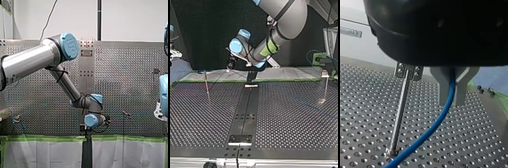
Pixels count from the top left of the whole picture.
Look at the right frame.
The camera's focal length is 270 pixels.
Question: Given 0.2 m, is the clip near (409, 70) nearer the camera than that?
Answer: No

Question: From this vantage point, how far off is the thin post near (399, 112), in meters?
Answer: 0.332 m

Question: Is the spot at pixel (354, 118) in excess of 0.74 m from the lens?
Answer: No

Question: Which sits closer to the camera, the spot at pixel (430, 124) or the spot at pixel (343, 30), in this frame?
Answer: The spot at pixel (430, 124)

